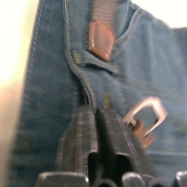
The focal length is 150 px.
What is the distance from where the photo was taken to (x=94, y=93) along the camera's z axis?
11.5 cm

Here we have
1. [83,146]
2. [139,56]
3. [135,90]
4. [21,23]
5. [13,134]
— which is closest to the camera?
[83,146]

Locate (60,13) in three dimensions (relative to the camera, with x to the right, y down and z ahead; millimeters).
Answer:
(-28, -70, 131)

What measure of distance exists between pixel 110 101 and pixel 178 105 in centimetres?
14.8

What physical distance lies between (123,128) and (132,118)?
0.05m

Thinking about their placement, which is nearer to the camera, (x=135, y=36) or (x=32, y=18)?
(x=32, y=18)

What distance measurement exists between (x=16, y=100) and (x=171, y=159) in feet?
0.55

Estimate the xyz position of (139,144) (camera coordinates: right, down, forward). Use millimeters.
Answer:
(19, 21, 64)

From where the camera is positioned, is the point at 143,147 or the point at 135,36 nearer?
the point at 143,147

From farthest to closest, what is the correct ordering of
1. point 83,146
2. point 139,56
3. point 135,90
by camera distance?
point 139,56, point 135,90, point 83,146

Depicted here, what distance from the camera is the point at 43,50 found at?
4.52 inches

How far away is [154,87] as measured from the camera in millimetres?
201

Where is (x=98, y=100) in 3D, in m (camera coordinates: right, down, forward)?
(0.004, 0.005, 0.116)

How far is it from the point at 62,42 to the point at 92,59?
0.03 meters

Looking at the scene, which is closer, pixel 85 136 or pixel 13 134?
pixel 85 136

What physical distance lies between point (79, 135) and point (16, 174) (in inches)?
2.22

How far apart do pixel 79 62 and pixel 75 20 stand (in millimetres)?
44

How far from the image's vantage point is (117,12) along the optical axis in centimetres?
18.1

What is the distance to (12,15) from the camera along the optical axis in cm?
11.2

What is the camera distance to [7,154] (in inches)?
3.42

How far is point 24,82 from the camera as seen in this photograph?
0.10 metres

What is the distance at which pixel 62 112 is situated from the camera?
0.11m

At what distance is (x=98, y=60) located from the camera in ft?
0.45
